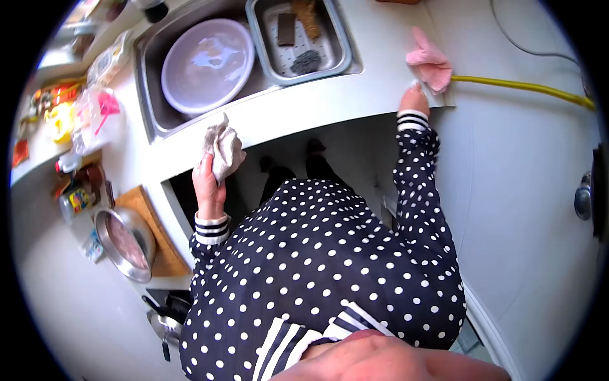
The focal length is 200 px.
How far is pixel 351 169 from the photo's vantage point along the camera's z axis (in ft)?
4.350

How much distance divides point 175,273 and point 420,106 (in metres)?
0.914

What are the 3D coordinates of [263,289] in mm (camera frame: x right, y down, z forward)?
(-53, 112, 207)

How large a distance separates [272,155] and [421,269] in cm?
119.2

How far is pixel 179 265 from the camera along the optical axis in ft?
1.763

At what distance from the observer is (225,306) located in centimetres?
18.9

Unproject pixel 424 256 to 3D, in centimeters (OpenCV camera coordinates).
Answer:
(15.9, 8.6, 22.4)

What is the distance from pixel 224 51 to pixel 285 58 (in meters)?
0.253

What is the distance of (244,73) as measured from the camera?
0.470 meters

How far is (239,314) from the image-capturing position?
0.180 metres

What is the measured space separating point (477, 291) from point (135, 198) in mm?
1199

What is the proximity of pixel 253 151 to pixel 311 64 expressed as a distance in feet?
3.239

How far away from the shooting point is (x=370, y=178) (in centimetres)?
134.7

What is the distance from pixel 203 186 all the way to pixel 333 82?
1.233 ft

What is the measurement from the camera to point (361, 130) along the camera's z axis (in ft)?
3.831

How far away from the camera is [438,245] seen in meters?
0.235

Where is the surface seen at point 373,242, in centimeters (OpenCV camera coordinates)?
(8.9, 6.6, 25.0)

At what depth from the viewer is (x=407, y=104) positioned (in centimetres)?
37.6
